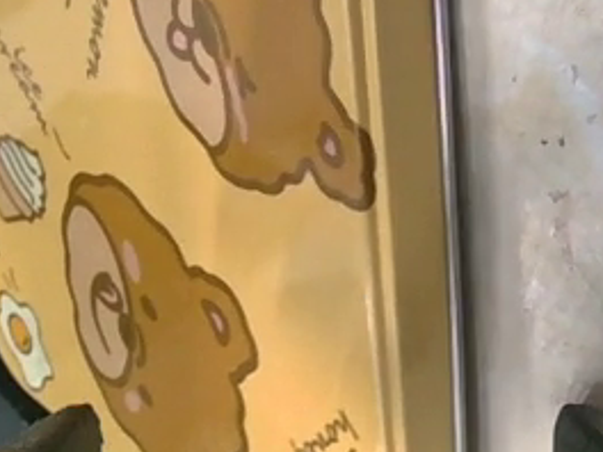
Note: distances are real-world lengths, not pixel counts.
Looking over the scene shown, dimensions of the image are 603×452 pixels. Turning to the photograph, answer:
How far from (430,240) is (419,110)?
0.76 inches

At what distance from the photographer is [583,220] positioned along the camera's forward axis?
13.0 centimetres

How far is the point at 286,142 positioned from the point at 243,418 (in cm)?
7.0

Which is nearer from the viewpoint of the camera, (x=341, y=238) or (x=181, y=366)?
(x=341, y=238)

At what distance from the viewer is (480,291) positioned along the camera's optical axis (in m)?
0.15

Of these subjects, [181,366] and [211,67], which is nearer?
[211,67]

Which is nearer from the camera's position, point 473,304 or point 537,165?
point 537,165

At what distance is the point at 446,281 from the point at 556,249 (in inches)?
0.68

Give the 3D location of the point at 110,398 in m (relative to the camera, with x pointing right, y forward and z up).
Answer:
(-0.047, 0.246, -0.043)

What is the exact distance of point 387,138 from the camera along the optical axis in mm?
131

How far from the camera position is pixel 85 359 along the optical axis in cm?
24.9

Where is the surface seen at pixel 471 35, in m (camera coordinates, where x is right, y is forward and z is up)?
(0.023, 0.132, 0.025)

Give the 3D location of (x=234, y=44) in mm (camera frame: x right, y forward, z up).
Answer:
(-10, 149, 27)

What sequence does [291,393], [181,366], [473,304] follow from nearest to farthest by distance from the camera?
[473,304] → [291,393] → [181,366]

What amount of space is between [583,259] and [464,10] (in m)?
0.04

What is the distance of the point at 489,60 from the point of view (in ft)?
0.43

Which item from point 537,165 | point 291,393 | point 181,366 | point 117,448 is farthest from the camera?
point 117,448

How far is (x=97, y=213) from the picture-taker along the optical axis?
0.684 ft

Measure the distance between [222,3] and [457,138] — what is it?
4.0 centimetres

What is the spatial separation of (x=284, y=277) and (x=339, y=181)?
2.8 centimetres

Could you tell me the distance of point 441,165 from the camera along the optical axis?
137 millimetres

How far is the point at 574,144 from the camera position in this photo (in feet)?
0.41

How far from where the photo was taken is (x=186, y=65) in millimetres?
161
